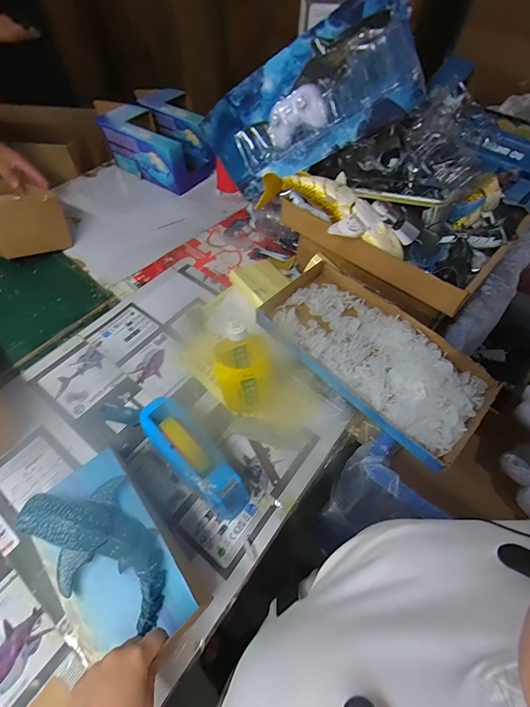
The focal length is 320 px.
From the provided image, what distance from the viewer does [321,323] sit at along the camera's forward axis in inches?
23.10

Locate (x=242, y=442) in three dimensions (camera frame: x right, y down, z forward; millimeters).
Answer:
(-40, 160, 583)

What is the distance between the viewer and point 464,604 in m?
0.197

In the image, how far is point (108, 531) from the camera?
1.411 ft

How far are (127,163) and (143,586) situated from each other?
117.5 centimetres

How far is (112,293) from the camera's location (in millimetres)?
789

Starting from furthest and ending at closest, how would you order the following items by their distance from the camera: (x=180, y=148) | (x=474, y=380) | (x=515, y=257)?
(x=180, y=148) > (x=515, y=257) > (x=474, y=380)

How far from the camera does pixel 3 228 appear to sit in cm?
77.6

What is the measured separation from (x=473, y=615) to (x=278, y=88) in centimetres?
89.8

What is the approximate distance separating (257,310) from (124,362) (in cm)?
32.0

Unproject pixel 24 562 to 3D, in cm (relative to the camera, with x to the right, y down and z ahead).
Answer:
(-35.4, 30.8, 47.5)

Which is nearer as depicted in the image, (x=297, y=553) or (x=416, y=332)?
(x=416, y=332)

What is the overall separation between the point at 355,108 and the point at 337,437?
59.2cm

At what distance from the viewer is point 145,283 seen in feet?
2.644

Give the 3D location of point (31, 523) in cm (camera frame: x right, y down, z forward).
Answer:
(-31.4, 22.8, 43.4)

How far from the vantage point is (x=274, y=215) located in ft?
2.562

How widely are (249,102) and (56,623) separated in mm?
1015

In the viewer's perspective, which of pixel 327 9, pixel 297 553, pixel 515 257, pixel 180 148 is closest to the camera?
pixel 327 9

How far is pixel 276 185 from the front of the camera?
0.579 m

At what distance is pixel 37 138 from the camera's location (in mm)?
1229

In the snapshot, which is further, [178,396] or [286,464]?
[178,396]

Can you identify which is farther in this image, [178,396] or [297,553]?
[297,553]

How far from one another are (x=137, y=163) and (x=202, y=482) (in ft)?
3.398
